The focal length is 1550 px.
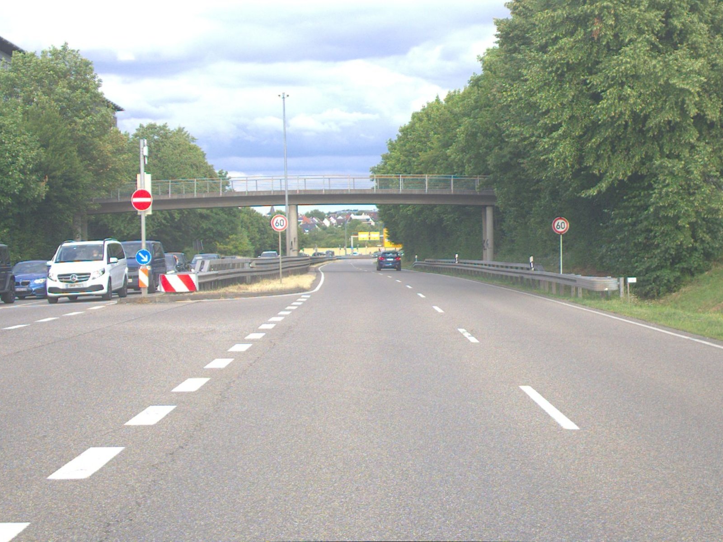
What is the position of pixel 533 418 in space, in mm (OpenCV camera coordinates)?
(1551, 1313, 13924)

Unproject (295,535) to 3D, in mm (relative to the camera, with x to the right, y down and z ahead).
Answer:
(-346, 1378, 8106)

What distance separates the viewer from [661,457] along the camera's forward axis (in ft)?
37.2

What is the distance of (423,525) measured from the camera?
8439 millimetres

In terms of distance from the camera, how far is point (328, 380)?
17570mm

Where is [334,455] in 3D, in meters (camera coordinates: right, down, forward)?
(-0.20, 1.34, 11.33)

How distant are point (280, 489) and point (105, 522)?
1.37 meters

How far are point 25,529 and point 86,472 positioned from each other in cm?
213

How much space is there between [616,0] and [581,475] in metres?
37.6

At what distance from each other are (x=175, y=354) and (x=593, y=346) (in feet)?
21.4

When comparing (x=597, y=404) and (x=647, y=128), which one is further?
(x=647, y=128)

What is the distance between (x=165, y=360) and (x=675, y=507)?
12.5 metres

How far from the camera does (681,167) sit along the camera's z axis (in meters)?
46.2

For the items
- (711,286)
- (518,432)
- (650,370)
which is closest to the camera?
(518,432)

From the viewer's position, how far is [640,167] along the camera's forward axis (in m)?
47.0

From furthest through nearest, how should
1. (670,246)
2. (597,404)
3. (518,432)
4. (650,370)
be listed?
(670,246)
(650,370)
(597,404)
(518,432)

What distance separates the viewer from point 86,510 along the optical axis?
29.4 feet

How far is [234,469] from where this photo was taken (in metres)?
10.6

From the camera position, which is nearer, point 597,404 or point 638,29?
point 597,404

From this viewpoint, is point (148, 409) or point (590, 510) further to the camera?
point (148, 409)

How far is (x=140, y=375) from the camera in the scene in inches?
727

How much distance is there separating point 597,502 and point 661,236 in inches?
1577

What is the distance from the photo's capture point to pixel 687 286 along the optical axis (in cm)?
4776
